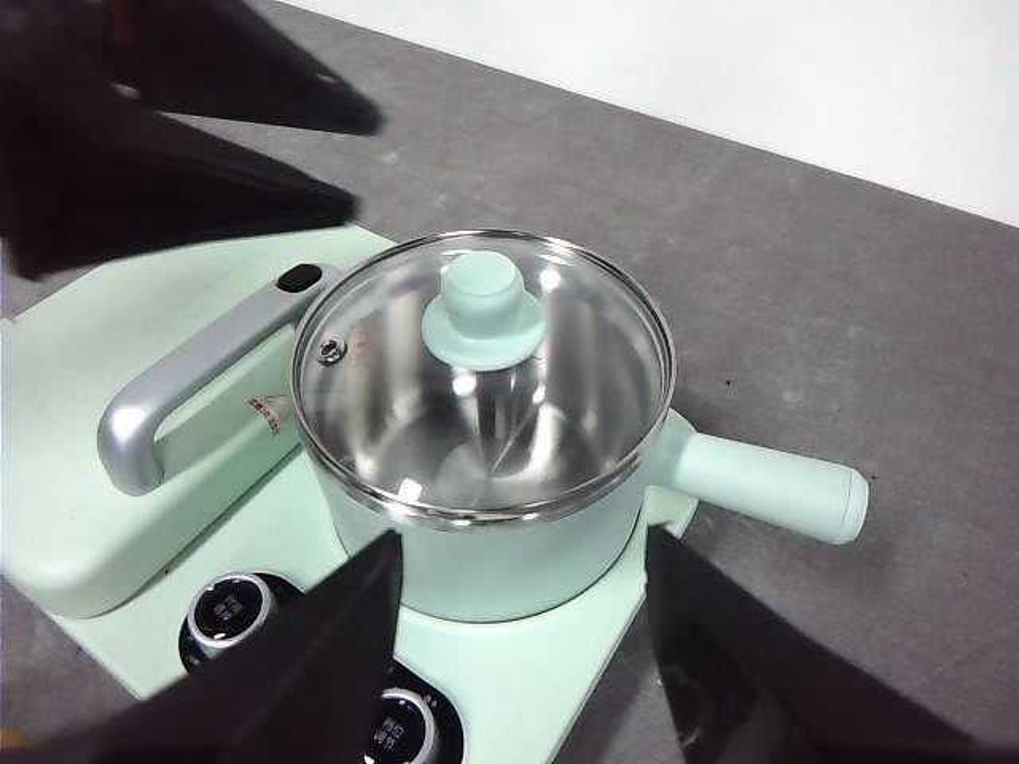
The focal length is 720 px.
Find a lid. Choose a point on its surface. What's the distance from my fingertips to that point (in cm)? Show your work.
Where the fingertips would meet: at (527, 551), depth ≈ 12.3 cm
Lid: at (483, 373), depth ≈ 28.8 cm
Forward = object depth - fingertip depth = 28.8 - 12.3 = 16.5 cm
Right of the fingertips ≈ -1.7 cm
Down from the fingertips ≈ -3.2 cm
Straight-line distance = √(forward² + right² + down²) = √(16.5² + (-1.7)² + (-3.2)²) = 16.9 cm
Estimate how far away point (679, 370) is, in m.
0.495
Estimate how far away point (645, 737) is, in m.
0.336
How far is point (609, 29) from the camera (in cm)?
70.4
